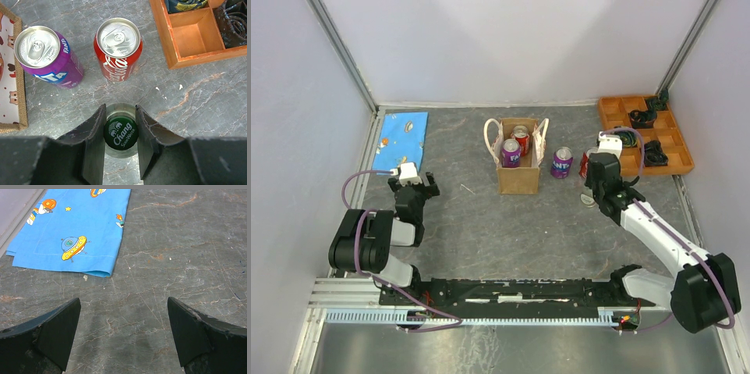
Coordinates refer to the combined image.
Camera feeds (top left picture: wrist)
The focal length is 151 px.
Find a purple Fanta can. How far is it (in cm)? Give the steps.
Pixel: (46, 57)
Opposite edges: (40, 78), (60, 34)
Apparent size = sqrt((60 - 40)**2 + (78 - 34)**2) = 48 px
Physical size ~ 6.2 cm
Depth = focal length * physical size / apparent size = 151 * 6.2 / 48 = 19.5 cm
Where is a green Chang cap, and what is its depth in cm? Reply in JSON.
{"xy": [120, 133], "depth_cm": 11.2}
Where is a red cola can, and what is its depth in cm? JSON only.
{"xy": [118, 48], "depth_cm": 18.3}
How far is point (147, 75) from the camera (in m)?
0.30
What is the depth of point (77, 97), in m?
0.28
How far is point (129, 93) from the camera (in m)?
0.29
